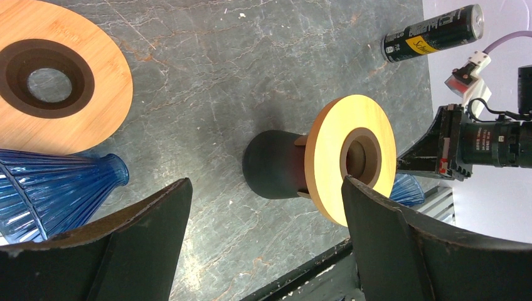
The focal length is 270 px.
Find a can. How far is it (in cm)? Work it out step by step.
Position in the image: (453, 29)
Edges: (428, 20), (438, 50)
Apparent size = sqrt((438 - 428)^2 + (50 - 20)^2) = 32 px
True size ≈ 5.3 cm
Distance = focal length * true size / apparent size = 270 * 5.3 / 32 = 44.7 cm
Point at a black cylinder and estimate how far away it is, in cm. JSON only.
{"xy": [274, 158], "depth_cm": 29.9}
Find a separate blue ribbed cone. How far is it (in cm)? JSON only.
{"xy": [56, 187], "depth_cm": 19.1}
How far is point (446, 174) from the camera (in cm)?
35.4
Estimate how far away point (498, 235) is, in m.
0.637
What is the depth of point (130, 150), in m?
0.266
